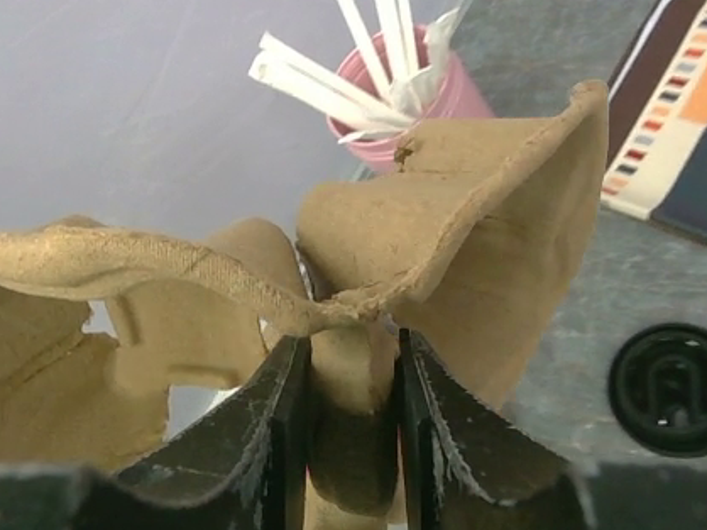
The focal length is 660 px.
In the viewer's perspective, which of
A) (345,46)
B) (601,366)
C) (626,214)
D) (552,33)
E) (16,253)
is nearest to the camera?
(16,253)

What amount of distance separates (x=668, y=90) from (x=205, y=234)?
433mm

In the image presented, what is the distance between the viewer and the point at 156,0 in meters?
0.536

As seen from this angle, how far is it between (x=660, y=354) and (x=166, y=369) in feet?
1.232

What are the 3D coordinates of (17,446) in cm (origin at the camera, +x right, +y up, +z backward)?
(-7.7, -4.2, -15.3)

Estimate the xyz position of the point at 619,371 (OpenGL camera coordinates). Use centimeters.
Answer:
(18.2, -7.2, -44.8)

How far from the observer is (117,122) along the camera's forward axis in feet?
1.809

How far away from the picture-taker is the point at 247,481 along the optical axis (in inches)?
2.83

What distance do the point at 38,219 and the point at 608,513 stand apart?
1.865ft

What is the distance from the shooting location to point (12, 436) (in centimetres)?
15.2

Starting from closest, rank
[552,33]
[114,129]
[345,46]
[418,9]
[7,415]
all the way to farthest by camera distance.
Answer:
[7,415]
[114,129]
[552,33]
[345,46]
[418,9]

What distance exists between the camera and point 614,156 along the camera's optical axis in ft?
1.727

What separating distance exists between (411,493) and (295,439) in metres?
0.025

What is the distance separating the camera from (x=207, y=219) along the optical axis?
64.7 cm

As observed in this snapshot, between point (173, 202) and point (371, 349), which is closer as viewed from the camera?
point (371, 349)

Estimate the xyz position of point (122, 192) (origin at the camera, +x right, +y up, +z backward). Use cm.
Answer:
(-20.1, 6.3, -57.7)

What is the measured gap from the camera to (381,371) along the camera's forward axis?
124mm

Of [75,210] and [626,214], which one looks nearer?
[626,214]

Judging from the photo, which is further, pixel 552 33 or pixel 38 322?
pixel 552 33

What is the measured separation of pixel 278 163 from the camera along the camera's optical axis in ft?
2.239

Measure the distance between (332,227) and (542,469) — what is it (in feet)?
0.278

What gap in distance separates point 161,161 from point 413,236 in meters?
0.503

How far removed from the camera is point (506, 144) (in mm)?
155
